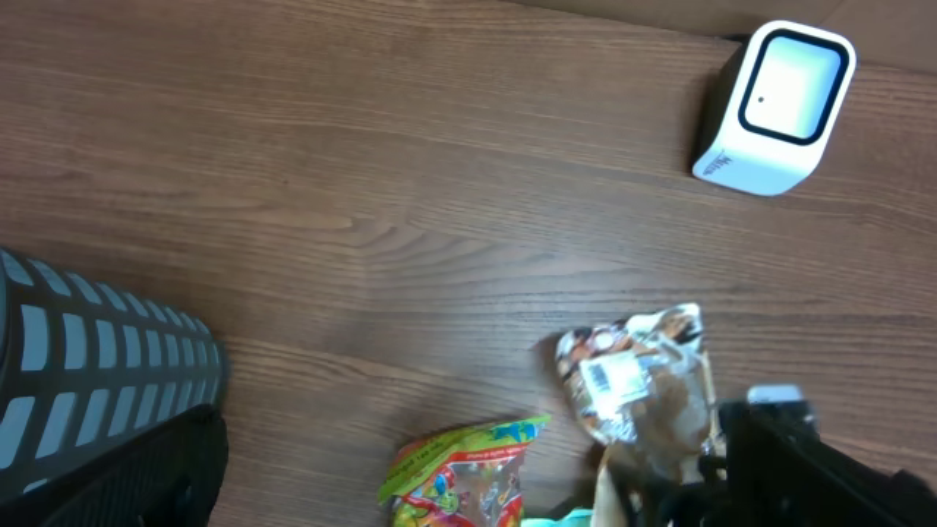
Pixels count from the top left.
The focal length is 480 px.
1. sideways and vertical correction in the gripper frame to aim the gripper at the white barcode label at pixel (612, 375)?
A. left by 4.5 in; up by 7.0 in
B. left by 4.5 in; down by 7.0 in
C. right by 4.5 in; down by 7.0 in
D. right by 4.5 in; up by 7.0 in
C.
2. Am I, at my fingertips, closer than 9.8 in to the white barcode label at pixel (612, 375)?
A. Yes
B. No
B.
